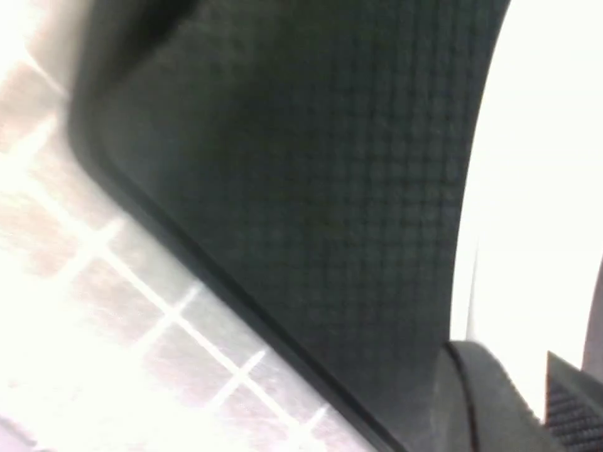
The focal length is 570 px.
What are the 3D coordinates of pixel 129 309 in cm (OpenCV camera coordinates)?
(-8.3, 4.1, 27.2)

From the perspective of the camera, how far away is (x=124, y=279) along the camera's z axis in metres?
0.27

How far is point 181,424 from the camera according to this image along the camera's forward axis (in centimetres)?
28.8

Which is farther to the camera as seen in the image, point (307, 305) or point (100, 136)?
point (307, 305)

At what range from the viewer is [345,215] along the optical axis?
0.29 m

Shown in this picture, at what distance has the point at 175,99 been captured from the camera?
0.26 meters

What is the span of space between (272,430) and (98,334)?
0.11 meters

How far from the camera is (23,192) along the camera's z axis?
251mm

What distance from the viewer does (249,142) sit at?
27.5cm

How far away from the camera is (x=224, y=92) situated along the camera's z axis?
26.7cm

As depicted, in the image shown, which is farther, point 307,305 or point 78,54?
point 307,305

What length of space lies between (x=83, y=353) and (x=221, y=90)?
141 millimetres

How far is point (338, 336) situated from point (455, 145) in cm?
11.9

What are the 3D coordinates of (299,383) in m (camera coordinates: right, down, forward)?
(-0.001, 0.085, 0.305)

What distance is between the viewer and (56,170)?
25.3 centimetres

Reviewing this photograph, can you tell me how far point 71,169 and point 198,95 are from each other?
6.6 centimetres

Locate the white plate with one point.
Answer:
(545,188)
